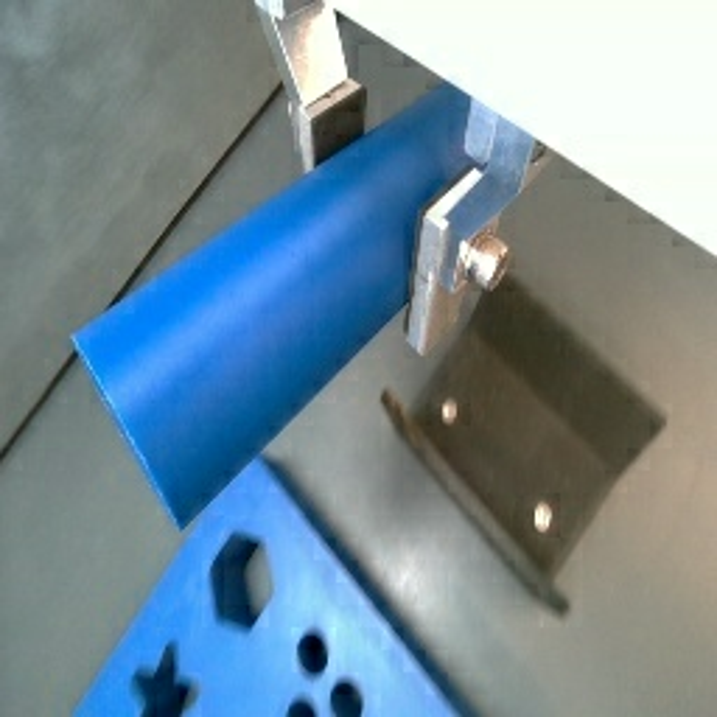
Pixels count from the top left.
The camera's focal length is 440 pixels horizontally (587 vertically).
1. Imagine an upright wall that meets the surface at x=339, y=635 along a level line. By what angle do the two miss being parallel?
Roughly 90°
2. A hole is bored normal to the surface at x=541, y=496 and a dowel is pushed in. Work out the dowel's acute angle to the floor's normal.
Roughly 3°
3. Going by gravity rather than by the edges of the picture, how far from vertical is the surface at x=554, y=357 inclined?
Roughly 39°
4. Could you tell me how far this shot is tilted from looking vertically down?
Roughly 22°
